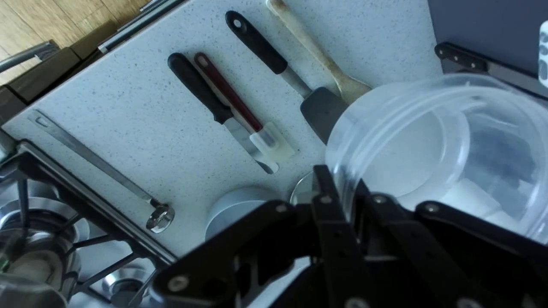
farther from camera: the point at (374, 211) than the point at (135, 170)? Answer in JSON.
=> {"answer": false}
Next, the distance between the point at (46, 139) and the point at (461, 212). Give it in cm. Answer in JSON.
=> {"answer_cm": 57.5}
Find the distance between the point at (334, 84) and the point at (135, 170). Give it in cm. Answer in JSON.
=> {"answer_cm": 38.4}
What's the range from the camera to the point at (349, 214) (cm)? Answer in JSON.
=> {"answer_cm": 14.7}
